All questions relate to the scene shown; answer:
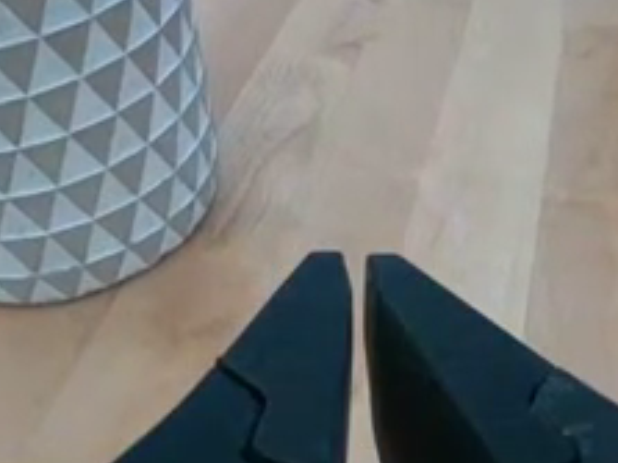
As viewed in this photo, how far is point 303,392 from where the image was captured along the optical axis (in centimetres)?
7.2

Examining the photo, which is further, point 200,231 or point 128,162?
point 200,231

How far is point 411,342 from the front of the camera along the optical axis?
84mm

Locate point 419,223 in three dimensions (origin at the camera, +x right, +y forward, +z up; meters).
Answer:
(0.042, 0.348, 0.004)

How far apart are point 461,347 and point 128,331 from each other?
253 mm

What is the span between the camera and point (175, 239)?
0.347 meters

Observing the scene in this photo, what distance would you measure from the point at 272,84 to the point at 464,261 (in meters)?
0.149

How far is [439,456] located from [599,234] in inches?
10.80

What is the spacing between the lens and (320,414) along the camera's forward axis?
69 mm

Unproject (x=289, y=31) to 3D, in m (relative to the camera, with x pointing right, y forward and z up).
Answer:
(-0.011, 0.470, 0.106)

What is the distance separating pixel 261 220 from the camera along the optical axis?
358 mm

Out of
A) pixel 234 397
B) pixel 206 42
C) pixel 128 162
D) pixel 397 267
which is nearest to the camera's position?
pixel 234 397

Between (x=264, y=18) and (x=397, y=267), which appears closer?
(x=397, y=267)

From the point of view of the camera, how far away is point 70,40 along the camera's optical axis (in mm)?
271

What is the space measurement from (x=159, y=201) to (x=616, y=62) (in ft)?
0.742

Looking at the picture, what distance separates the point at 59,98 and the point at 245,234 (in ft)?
0.329

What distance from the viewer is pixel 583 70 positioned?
415 millimetres

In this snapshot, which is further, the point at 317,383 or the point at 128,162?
the point at 128,162

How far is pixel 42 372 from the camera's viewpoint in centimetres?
31.0

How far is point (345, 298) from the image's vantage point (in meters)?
0.093

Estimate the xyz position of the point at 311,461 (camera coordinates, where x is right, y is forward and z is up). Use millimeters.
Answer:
(0, 62, -15)

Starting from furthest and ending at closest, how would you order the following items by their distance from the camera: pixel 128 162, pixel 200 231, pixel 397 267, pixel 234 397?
pixel 200 231, pixel 128 162, pixel 397 267, pixel 234 397
